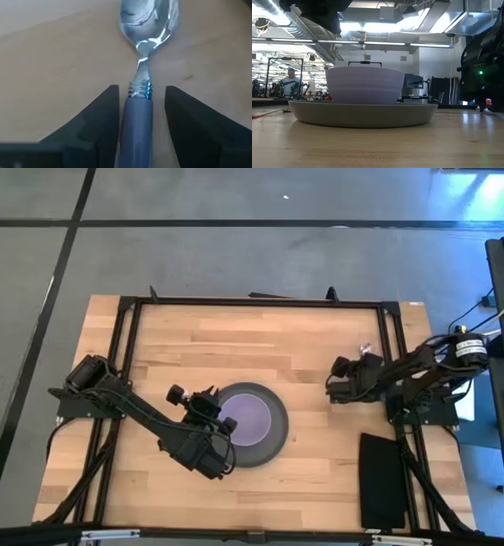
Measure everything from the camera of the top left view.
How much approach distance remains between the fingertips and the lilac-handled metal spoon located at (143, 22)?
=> 0.020 metres
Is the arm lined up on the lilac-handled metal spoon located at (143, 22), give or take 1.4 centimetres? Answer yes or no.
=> no
